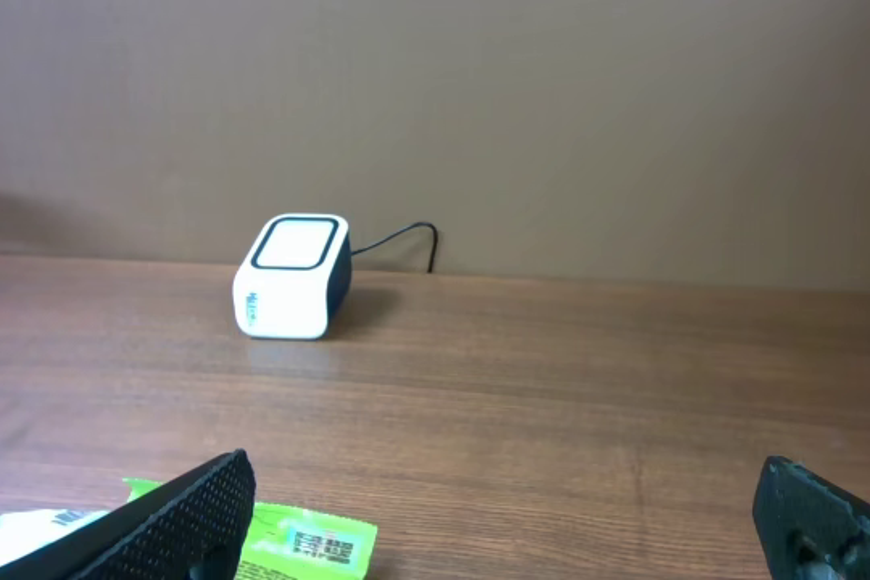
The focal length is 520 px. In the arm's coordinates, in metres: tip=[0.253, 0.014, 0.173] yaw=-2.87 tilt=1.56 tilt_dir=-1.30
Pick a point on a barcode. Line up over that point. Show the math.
Barcode: at (316, 546)
Spot straight below the gripper: below the picture
Error right in the picture ≈ -0.093 m
Error up in the picture ≈ 0.112 m
Picture right, in the arm's axes = (cos(yaw), sin(yaw)) = (cos(-2.87), sin(-2.87)) = (-0.963, -0.268)
Picture up, in the arm's axes = (-sin(yaw), cos(yaw)) = (0.268, -0.963)
Move = error right × picture right + error up × picture up = -0.093 × (-0.963, -0.268) + 0.112 × (0.268, -0.963) = (0.120, -0.083) m
Goal = tip + move = (0.253, 0.014) + (0.120, -0.083) = (0.373, -0.069) m
Distance to move = √(0.120² + (-0.083)²) = 0.146 m
Lined up before moving (within 0.02 m)? 0.146 ≥ 0.02, so no
